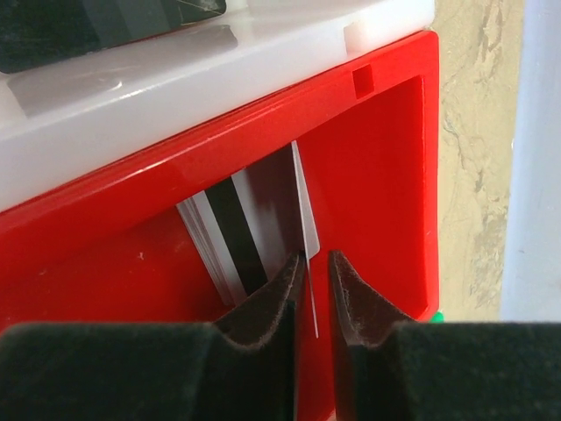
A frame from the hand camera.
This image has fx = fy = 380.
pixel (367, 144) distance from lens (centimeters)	13.9
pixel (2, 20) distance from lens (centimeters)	10.2
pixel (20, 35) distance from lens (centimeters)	10.5
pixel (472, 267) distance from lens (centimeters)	38.7
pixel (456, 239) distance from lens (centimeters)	34.1
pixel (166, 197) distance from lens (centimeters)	7.2
